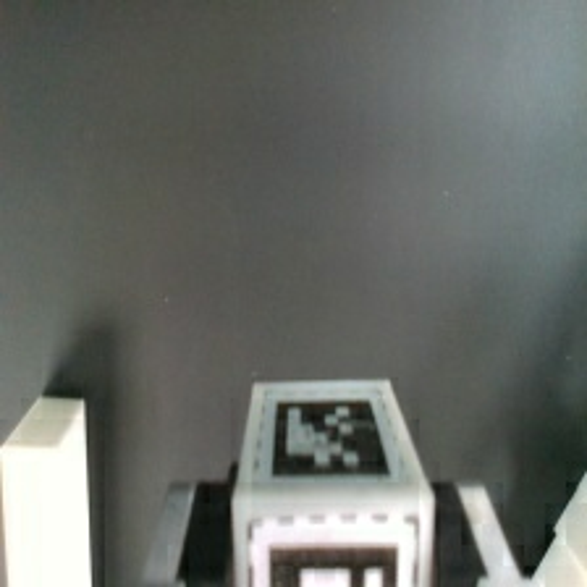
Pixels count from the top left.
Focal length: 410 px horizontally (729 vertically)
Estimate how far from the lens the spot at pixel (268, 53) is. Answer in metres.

Approximately 0.182 metres.

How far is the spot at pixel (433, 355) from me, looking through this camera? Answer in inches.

Approximately 8.0 inches.

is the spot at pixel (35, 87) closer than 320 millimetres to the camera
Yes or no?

Yes.

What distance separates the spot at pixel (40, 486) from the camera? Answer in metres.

Approximately 0.166 metres.

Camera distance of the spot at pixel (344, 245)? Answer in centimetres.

Approximately 19.5 centimetres.

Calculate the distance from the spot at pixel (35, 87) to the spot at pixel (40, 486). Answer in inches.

Approximately 3.7 inches.

